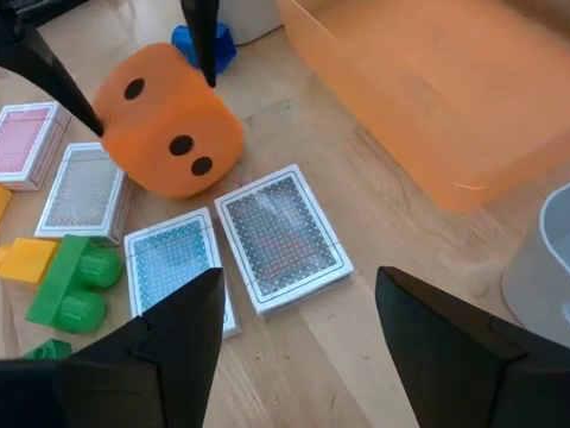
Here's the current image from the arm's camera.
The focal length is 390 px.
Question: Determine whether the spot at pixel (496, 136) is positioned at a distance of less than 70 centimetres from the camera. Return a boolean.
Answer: true

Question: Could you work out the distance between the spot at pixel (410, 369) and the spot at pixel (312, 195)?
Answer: around 18.5 centimetres

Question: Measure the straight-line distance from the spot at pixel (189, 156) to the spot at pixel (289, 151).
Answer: around 8.4 centimetres

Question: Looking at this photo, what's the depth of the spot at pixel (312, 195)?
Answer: around 26.6 centimetres

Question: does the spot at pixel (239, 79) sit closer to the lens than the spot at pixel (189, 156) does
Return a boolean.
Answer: false

